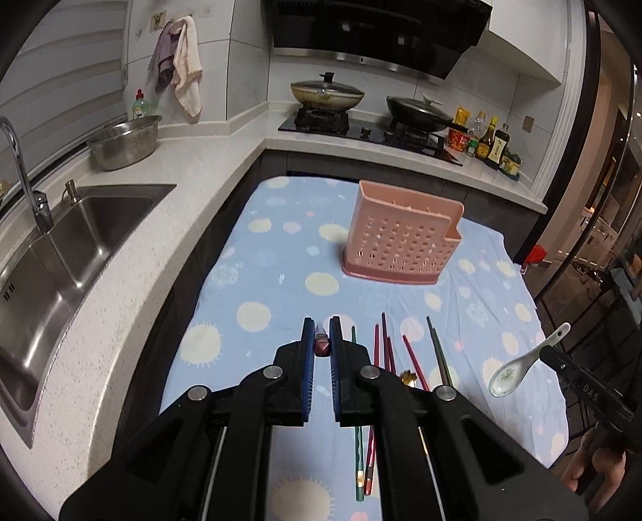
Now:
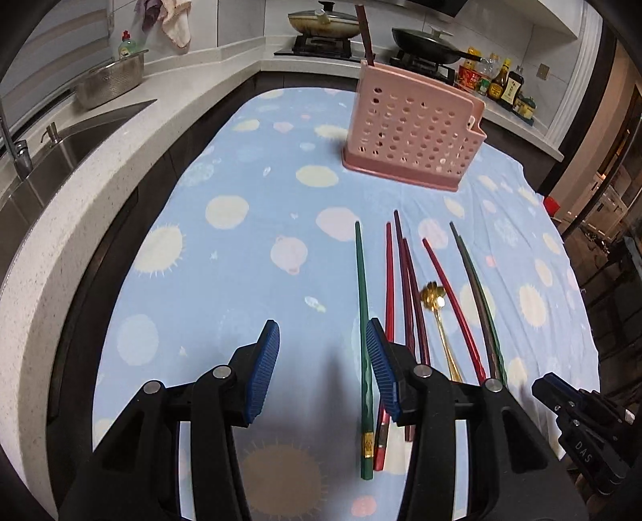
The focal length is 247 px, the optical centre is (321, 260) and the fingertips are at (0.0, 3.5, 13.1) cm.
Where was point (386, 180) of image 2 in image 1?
[377, 283]
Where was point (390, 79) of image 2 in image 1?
[382, 208]
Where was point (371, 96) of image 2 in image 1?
[366, 221]
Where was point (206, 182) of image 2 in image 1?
[232, 286]
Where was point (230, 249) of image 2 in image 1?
[259, 349]
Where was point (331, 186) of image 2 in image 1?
[333, 294]
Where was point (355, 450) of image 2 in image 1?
[352, 483]
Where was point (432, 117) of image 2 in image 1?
[415, 234]
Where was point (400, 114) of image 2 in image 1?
[389, 234]
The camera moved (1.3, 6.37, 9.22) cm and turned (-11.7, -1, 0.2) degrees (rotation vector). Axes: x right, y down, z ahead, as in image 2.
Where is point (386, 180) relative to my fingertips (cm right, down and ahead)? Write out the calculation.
Match in image 1: (377, 283)
Lens distortion: too large to triangulate
Estimated depth ≈ 31.6 cm
Right of the camera ≈ 8.8 cm
Down from the camera ≈ -10.8 cm
From the fingertips = (right, down, depth) - fingertips = (8.8, -10.8, 31.6) - (0.0, 3.5, 13.1) = (8.8, -14.3, 18.5) cm
If I closed now, would that point be between the fingertips? no
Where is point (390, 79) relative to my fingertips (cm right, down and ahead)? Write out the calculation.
Match in image 1: (382, 208)
Lens distortion: too large to triangulate
Estimated depth ≈ 21.0 cm
Right of the camera ≈ 7.5 cm
Down from the camera ≈ -19.8 cm
From the fingertips = (right, down, depth) - fingertips = (7.5, -19.8, 21.0) - (0.0, 3.5, 13.1) = (7.5, -23.3, 7.9) cm
If I closed now, would that point be between the fingertips? no
